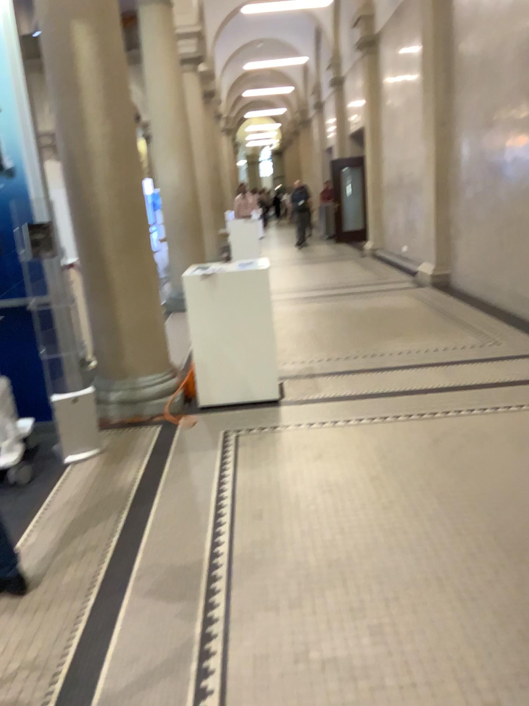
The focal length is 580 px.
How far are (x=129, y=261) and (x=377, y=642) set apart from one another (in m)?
2.93

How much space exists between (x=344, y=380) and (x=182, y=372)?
4.18ft

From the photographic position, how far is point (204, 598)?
224cm

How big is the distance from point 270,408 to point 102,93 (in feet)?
7.79

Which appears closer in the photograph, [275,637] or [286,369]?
[275,637]

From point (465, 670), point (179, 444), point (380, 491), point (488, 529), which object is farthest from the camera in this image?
point (179, 444)

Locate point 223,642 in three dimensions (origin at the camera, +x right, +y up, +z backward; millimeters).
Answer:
(-147, -1009, -2016)

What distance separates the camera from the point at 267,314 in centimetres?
409

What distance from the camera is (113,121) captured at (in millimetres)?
3814

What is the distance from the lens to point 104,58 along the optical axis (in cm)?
372

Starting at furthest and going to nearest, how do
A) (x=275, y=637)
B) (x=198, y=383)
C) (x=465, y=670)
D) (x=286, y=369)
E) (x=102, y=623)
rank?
(x=286, y=369), (x=198, y=383), (x=102, y=623), (x=275, y=637), (x=465, y=670)

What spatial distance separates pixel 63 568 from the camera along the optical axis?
2.51 m

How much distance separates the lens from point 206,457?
11.3ft

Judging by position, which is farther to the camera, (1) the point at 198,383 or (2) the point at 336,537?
(1) the point at 198,383

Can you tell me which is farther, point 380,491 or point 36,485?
point 36,485

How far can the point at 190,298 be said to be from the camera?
13.3 feet

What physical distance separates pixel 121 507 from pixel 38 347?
1.33 meters

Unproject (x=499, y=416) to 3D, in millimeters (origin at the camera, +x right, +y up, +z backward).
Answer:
(1486, -417, -3709)

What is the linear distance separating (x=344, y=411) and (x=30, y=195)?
8.20 feet

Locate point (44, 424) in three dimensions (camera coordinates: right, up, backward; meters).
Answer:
(-1.53, -0.51, -4.02)

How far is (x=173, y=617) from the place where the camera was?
85.0 inches

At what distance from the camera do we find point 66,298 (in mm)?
3635

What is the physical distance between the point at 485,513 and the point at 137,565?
156 centimetres
